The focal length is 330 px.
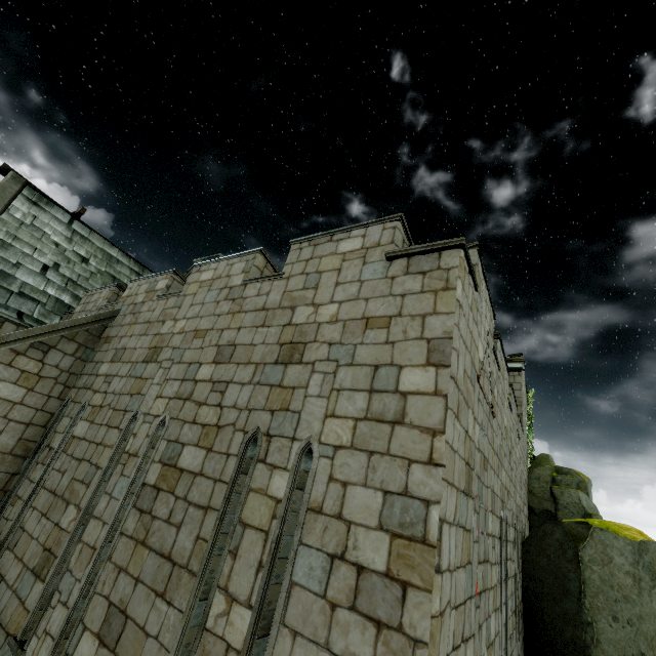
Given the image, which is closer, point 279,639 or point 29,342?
point 279,639

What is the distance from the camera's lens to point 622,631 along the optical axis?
7.90m

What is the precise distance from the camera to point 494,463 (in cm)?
621

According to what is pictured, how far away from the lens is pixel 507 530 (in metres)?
7.62

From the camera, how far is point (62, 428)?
7.60 m

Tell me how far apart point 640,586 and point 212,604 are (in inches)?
424

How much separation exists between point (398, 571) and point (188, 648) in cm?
274

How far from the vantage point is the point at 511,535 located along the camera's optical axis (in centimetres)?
833

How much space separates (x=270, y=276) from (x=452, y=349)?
390 centimetres

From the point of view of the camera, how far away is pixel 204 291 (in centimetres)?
751

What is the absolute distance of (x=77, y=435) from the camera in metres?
7.10

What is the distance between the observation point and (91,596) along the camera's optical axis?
15.3 feet

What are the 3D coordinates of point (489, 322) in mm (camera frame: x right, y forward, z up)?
(3222, 6547, 113)

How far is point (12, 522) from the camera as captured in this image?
6.62 meters

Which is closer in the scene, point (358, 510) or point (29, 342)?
point (358, 510)

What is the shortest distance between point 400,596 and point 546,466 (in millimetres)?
15959

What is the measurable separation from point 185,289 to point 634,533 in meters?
13.8

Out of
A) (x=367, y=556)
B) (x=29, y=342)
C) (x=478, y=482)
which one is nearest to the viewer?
(x=367, y=556)

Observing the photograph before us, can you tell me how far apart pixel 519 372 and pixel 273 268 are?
1311 cm

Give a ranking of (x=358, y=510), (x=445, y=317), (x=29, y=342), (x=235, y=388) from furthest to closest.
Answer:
(x=29, y=342) → (x=235, y=388) → (x=445, y=317) → (x=358, y=510)

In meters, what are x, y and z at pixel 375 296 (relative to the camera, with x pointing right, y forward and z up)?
(0.70, 4.84, 0.46)

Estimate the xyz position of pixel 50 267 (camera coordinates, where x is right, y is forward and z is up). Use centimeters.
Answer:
(-1047, 1239, 230)

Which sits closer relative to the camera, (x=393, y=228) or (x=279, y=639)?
(x=279, y=639)
